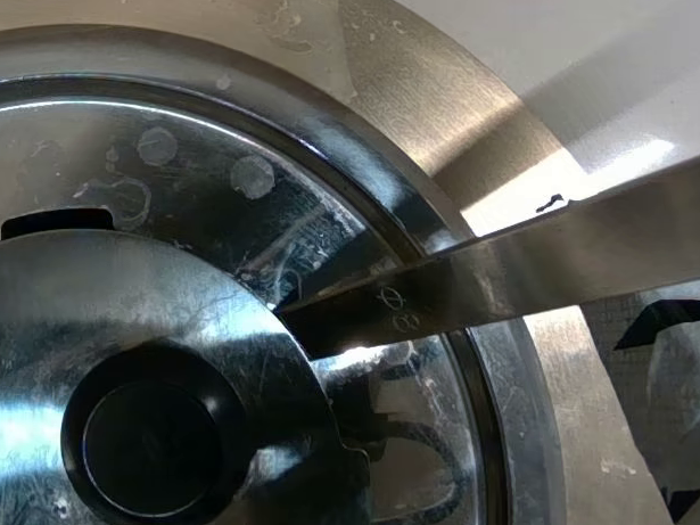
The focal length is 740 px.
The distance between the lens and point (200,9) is 17.6 centimetres.
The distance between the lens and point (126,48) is 17.3 centimetres.
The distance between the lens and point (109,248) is 16.0 centimetres.
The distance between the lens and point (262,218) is 17.9 centimetres.
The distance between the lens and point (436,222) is 18.4 centimetres.
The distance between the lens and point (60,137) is 17.2 centimetres.
